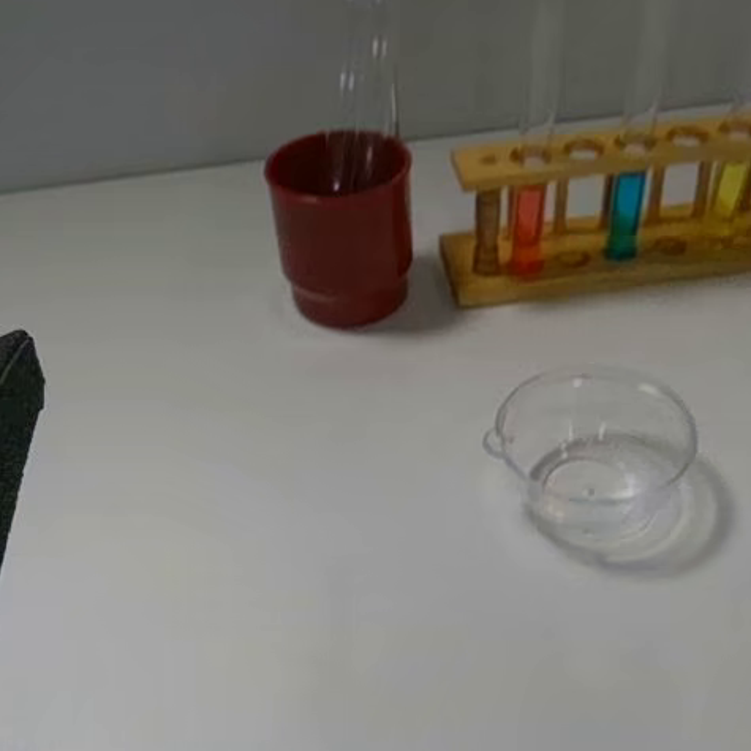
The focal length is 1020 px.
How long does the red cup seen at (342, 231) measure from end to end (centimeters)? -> Around 11.1 centimeters long.
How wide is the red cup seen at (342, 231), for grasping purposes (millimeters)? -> 73 millimeters wide.
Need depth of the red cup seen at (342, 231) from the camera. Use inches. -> Estimated at 21.5 inches.
